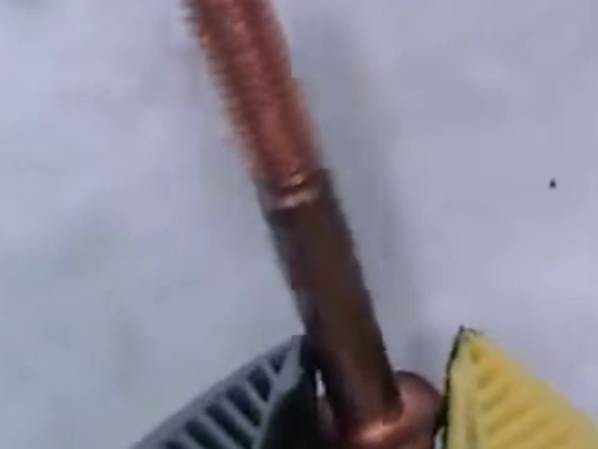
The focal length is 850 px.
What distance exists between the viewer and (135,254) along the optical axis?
0.443ft

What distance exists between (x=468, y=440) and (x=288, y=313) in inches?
1.63

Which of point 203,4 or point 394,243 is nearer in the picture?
point 203,4

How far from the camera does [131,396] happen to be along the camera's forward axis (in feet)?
0.480

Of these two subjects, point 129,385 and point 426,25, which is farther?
point 129,385

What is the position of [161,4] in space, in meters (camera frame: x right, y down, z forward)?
(-0.018, -0.030, 0.119)

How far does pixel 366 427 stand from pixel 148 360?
0.042 metres

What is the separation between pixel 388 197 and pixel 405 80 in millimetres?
18

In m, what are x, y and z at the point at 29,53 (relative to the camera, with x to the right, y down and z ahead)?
(-0.037, -0.023, 0.123)

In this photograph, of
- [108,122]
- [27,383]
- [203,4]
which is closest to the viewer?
[203,4]

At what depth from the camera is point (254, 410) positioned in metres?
0.111

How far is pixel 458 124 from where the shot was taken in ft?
0.416

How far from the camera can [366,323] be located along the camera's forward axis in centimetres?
11.9

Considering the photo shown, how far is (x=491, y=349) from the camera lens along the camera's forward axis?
0.119 metres

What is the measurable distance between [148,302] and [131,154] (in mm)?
25

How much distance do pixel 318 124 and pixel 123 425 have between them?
63 millimetres

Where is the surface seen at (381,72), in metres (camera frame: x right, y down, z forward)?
(0.012, -0.022, 0.124)

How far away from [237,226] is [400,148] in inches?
1.08

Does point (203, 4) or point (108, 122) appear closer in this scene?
point (203, 4)

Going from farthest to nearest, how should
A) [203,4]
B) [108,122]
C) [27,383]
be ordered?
[27,383], [108,122], [203,4]

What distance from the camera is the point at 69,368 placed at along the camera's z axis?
0.145 meters

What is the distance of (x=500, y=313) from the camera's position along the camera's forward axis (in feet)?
0.451

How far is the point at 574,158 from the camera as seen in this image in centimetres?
12.8
